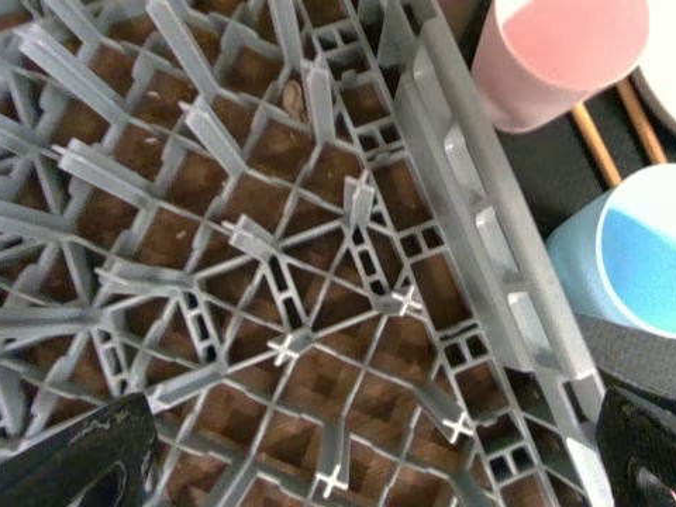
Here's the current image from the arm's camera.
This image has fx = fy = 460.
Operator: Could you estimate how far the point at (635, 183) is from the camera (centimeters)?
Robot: 19.6
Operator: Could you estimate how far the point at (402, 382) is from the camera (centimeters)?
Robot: 25.3
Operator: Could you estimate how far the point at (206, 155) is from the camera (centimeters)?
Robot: 28.6
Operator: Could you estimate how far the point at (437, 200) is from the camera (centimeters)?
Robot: 25.0
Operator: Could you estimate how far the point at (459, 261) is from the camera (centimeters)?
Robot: 25.2
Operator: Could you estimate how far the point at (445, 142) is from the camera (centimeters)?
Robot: 21.5
